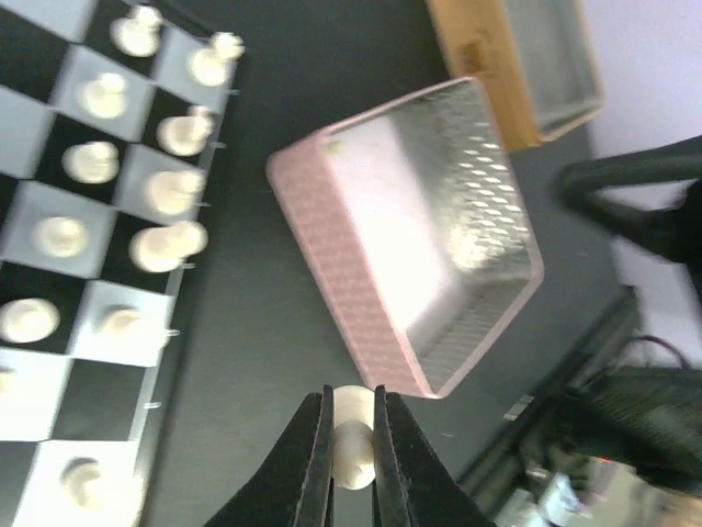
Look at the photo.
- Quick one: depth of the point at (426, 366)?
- 29.6 centimeters
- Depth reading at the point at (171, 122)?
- 19.8 centimeters
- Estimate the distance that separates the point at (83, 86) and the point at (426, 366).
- 24.8 centimeters
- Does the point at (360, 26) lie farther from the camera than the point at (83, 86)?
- yep
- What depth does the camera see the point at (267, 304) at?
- 24.5 centimeters
